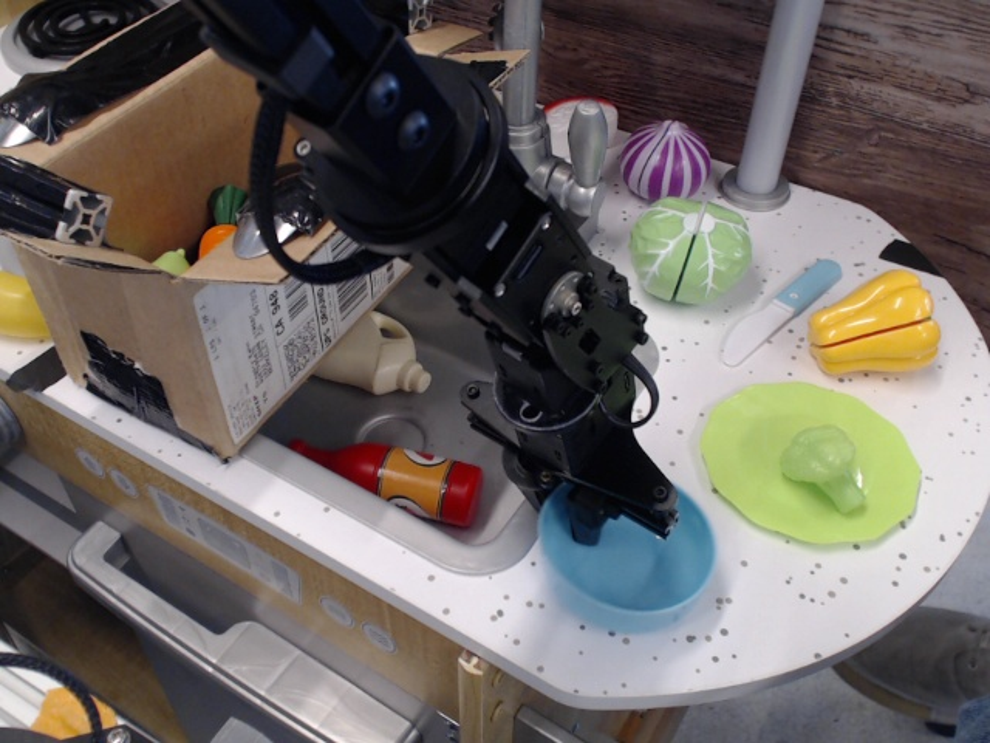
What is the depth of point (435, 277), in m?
0.261
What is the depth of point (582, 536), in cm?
41.6
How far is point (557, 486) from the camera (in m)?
0.436
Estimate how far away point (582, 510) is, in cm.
38.2
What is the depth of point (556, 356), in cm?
28.9
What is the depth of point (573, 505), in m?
0.385
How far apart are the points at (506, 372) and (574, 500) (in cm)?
8.0
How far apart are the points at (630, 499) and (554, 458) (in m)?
0.033
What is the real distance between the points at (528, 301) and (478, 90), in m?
0.067
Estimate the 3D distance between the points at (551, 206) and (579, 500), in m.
0.164
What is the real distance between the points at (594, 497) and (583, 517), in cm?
1.4
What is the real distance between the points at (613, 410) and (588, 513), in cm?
4.3
